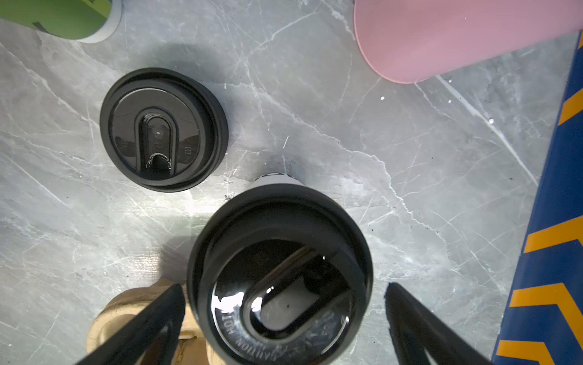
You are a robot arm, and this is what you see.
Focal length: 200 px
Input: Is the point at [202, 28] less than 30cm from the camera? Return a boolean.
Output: True
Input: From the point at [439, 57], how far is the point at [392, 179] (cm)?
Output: About 10.6cm, straight-line.
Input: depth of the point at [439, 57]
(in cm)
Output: The depth is 13.8cm.
